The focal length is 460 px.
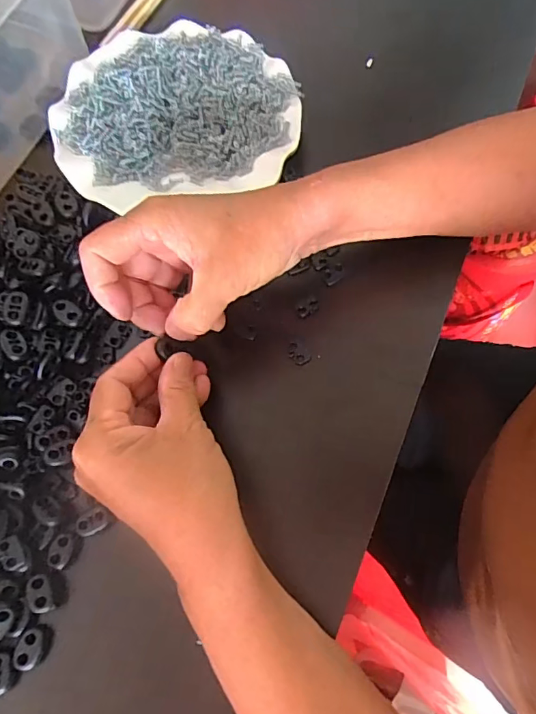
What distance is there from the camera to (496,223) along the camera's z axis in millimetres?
306

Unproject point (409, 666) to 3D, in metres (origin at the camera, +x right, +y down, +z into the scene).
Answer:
(0.238, 0.519, 0.717)

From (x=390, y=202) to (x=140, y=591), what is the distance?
0.284 metres

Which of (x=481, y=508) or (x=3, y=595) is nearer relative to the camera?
(x=3, y=595)

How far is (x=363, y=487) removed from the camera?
0.299 meters

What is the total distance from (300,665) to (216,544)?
69mm

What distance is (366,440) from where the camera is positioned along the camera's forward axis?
1.004 ft

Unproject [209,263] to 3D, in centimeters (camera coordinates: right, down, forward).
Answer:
(-2.8, -4.9, 26.2)

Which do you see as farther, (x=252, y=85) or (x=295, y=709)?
(x=252, y=85)

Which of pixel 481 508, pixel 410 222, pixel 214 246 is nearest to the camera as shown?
pixel 214 246

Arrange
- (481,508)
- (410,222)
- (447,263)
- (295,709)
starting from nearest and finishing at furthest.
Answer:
(295,709) → (410,222) → (447,263) → (481,508)

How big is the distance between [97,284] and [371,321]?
0.171 metres

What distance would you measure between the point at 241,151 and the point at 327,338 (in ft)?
0.544

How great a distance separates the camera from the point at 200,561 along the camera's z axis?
22.4cm

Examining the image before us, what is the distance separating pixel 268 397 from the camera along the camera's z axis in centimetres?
33.0

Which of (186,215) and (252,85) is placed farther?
(252,85)

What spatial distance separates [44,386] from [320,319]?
7.25 inches

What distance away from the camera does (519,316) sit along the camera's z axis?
1.189m

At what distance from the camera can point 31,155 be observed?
0.408m

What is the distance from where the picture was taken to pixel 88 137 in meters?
0.386

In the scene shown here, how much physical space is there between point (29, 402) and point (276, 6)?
501 mm

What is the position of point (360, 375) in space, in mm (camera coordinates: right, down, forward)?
(65, 13, 311)

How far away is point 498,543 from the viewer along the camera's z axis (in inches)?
12.34
